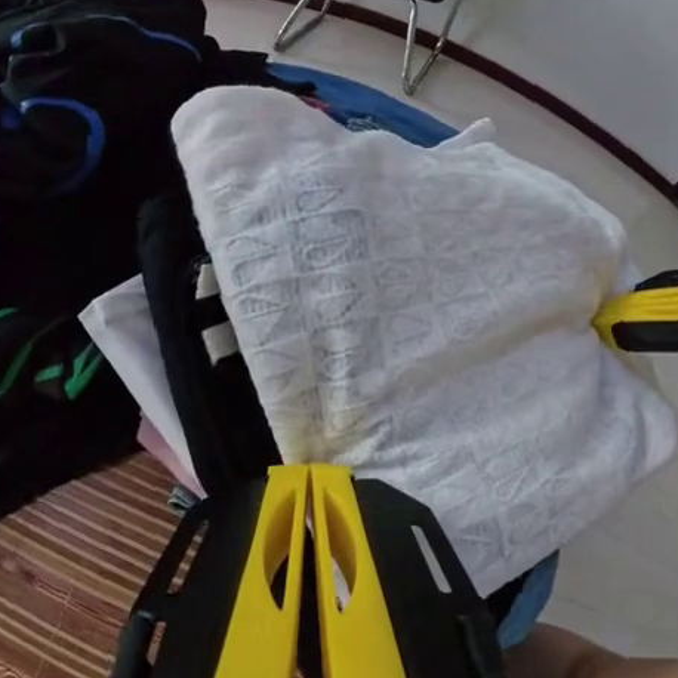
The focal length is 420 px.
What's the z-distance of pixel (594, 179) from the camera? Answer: 194.2 centimetres
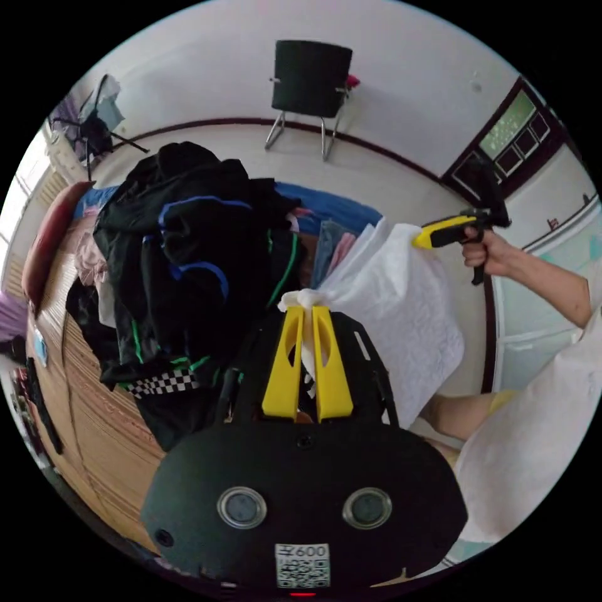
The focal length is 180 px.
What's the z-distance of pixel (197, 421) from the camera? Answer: 30.5 centimetres
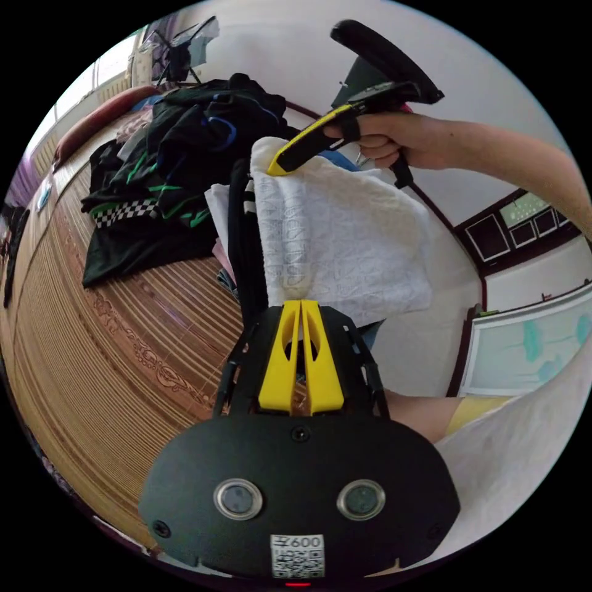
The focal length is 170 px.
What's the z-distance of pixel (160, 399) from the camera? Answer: 23.0 centimetres
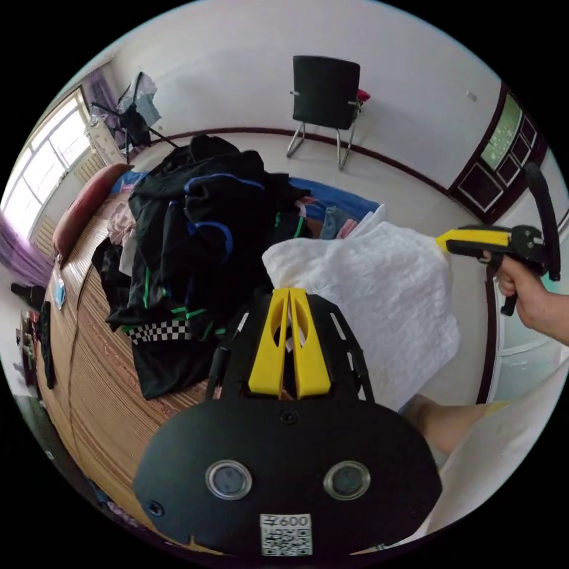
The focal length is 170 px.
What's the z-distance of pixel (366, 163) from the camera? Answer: 161.4 centimetres
